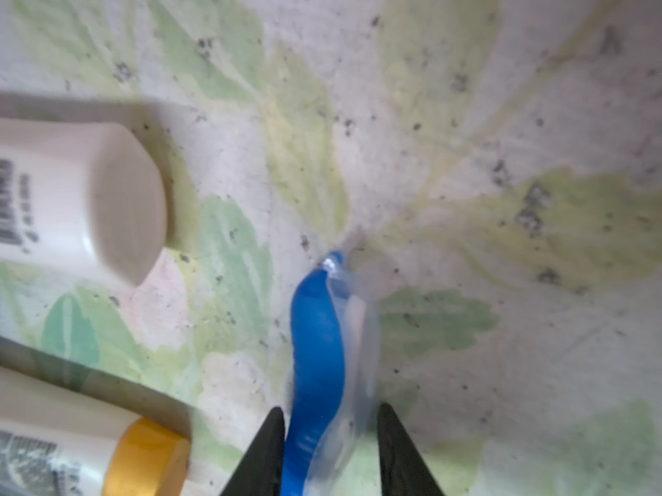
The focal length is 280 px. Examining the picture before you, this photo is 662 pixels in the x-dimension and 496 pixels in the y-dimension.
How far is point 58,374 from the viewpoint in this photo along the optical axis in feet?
0.362

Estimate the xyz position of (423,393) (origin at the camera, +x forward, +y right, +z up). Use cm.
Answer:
(8.7, 2.9, -4.3)

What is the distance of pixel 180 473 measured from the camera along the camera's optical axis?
0.352 feet

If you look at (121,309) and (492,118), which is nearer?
(492,118)

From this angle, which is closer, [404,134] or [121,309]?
[404,134]

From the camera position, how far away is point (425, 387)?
8.6cm

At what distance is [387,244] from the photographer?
3.04 inches

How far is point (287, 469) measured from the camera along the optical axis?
0.268 feet

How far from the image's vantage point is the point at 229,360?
0.095 m

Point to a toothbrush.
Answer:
(317,335)

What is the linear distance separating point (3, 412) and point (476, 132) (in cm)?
17.8

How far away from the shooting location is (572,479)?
8.7 cm

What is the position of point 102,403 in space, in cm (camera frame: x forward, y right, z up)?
(10.6, -9.0, -5.7)

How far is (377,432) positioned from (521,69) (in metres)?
0.102

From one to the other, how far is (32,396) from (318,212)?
0.128 meters

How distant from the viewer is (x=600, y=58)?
0.061 meters

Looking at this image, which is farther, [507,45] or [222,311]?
[222,311]

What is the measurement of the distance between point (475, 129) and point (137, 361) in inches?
5.11
